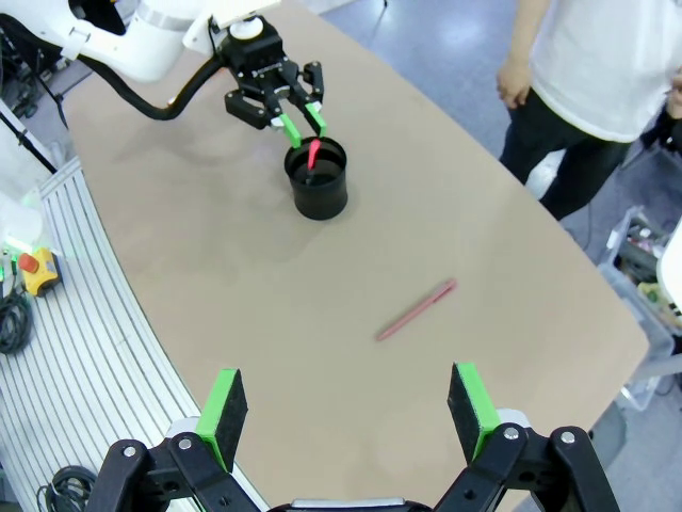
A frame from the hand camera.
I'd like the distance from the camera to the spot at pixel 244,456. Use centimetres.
47.0 centimeters
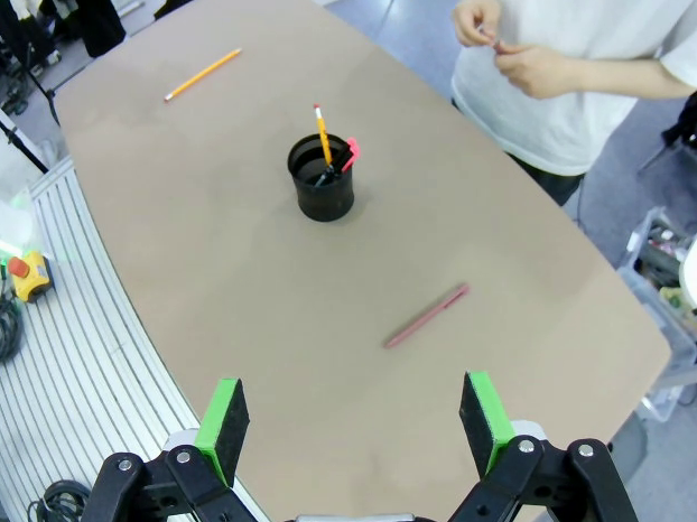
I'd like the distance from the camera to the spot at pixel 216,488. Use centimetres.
8.4 centimeters
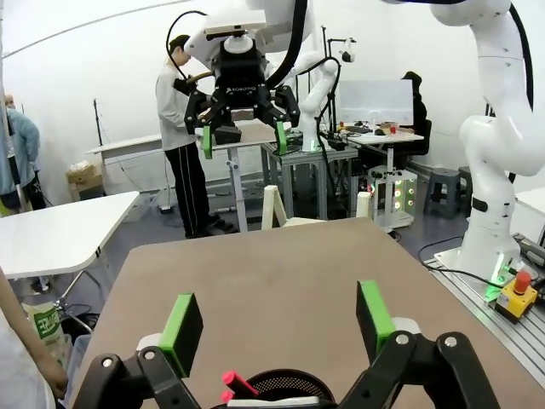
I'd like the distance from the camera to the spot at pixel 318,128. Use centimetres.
228.2 centimeters
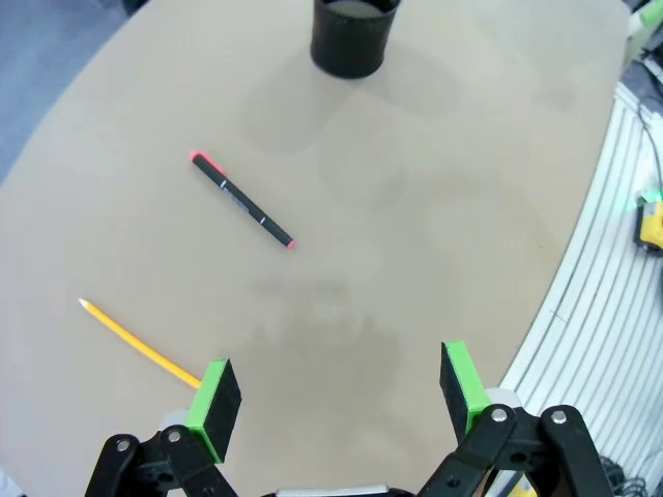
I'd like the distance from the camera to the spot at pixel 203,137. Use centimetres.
35.5 centimeters
